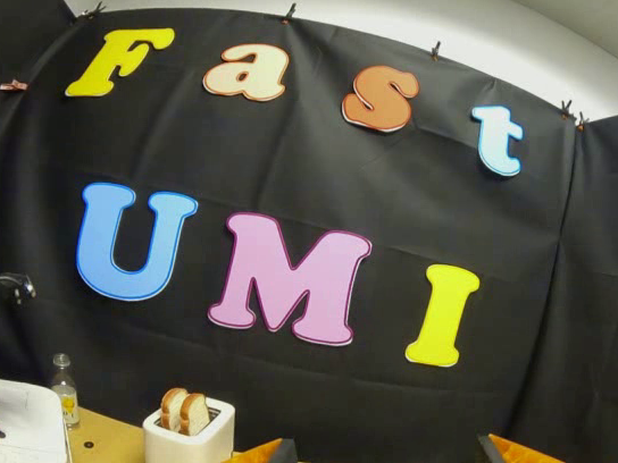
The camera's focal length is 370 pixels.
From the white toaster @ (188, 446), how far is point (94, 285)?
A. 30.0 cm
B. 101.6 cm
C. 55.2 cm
C
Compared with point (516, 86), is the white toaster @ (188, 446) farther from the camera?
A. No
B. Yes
A
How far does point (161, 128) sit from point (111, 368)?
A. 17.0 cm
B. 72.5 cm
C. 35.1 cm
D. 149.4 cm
B
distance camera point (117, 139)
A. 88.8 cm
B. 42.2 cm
A
